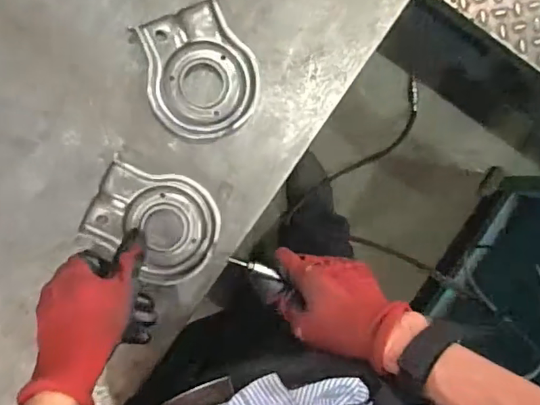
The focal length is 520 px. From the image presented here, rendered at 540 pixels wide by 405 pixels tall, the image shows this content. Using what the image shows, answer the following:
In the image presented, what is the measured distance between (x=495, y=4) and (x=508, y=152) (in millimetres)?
412

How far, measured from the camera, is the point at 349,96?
125.7 cm

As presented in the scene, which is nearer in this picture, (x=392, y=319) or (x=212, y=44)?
(x=392, y=319)

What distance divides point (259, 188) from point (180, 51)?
152mm

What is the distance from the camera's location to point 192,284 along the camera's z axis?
522mm

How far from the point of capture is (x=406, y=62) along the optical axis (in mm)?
1243

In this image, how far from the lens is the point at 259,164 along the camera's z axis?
0.521m

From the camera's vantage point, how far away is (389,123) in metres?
1.288

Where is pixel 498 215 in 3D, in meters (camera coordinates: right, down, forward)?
(0.520, 0.029, 1.188)

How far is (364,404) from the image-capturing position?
1.292 feet

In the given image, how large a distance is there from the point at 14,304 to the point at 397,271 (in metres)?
0.932

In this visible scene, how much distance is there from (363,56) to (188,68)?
0.174 metres

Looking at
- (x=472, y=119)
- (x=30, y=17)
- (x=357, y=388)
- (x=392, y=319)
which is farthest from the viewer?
(x=472, y=119)

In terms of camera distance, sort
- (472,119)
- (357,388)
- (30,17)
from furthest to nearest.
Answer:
(472,119), (30,17), (357,388)

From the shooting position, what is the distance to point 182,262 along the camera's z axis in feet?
1.657

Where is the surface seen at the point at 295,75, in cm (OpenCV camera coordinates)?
(2.6, -12.5, 51.6)

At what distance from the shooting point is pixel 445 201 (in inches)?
52.23

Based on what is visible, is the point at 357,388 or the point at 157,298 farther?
the point at 157,298

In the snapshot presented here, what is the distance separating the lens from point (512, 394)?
15.01 inches

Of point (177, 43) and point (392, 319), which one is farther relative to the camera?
point (177, 43)

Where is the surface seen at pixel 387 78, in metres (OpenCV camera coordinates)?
(0.282, -0.296, 1.252)

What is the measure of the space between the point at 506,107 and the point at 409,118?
0.219m

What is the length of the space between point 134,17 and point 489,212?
995 mm
